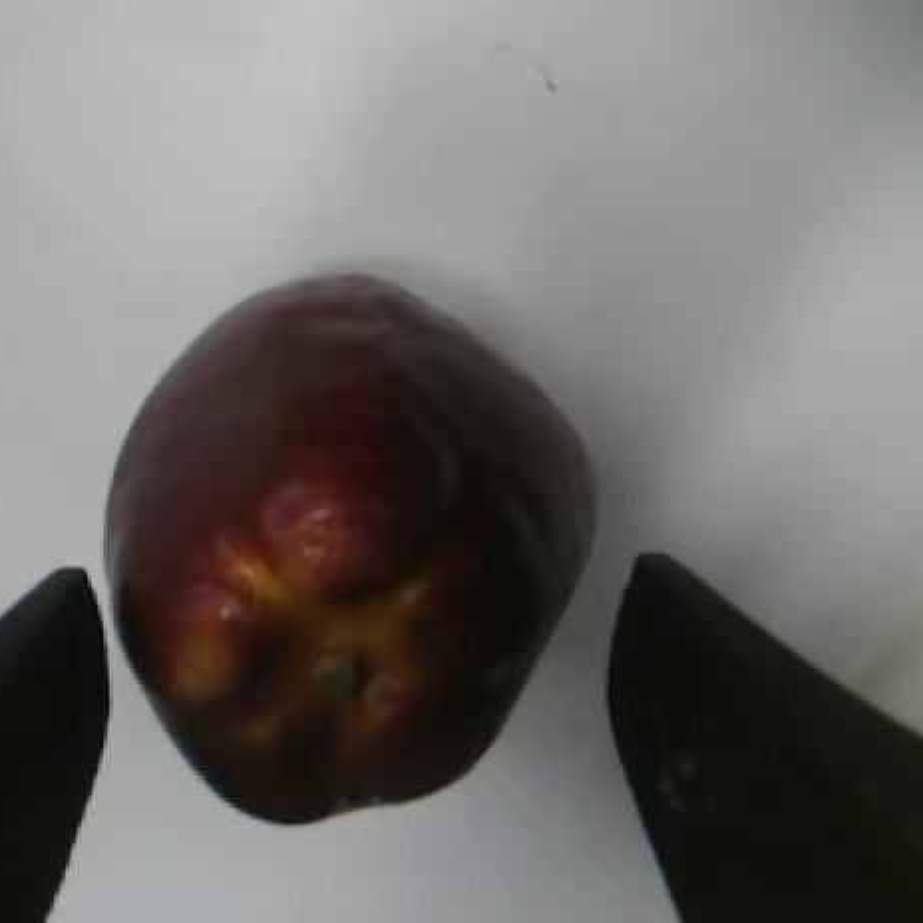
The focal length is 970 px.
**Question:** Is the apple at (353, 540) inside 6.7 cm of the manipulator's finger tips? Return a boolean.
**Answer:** True

